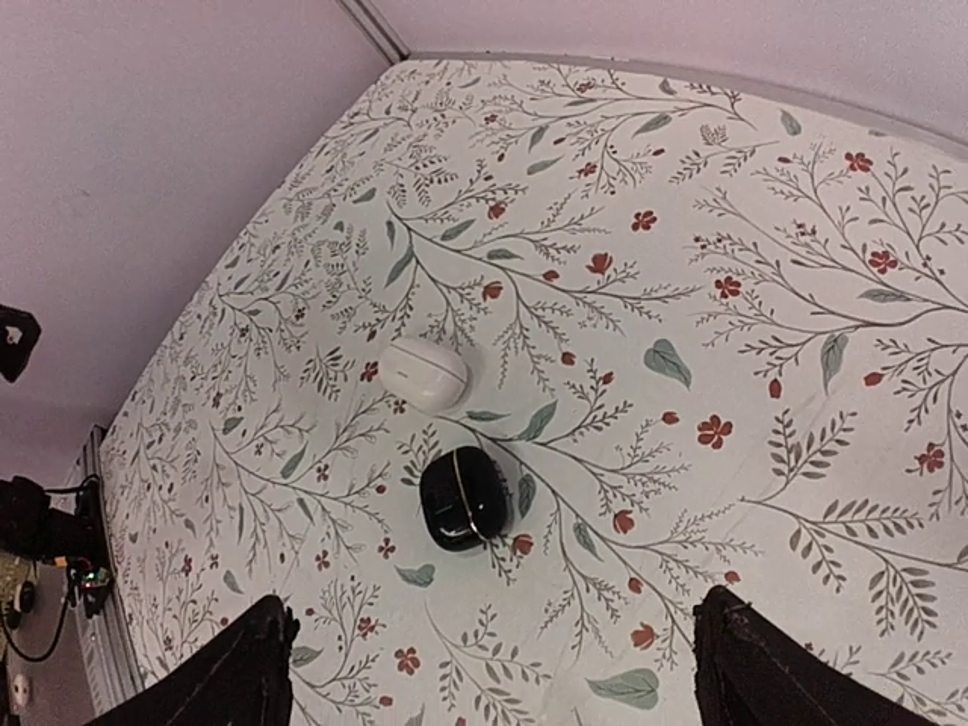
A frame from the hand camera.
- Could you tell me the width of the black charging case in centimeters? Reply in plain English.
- From the image, the width of the black charging case is estimated at 4.3 cm.
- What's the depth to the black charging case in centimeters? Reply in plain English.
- In this image, the depth of the black charging case is roughly 25.4 cm.
